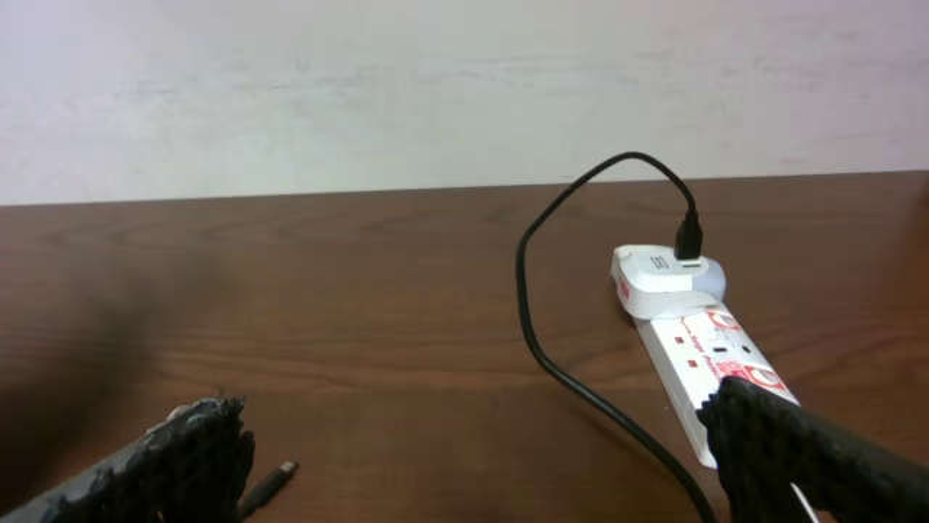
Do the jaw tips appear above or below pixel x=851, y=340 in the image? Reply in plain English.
In the image, the jaw tips are below pixel x=851, y=340.

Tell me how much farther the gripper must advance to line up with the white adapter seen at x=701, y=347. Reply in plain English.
The forward offset of the white adapter seen at x=701, y=347 from the gripper's fingertips along the approach axis is 6.9 in.

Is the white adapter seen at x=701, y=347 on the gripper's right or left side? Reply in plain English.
To line up with the white adapter seen at x=701, y=347, the gripper must shift right.

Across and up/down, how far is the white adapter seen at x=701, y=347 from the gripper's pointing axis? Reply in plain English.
To line the gripper up with the white adapter seen at x=701, y=347 in its own frame, it should move 5.9 in right and 4.0 in down.

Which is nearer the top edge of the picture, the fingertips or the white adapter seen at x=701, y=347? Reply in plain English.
The white adapter seen at x=701, y=347 is nearer the top of the picture than the fingertips.

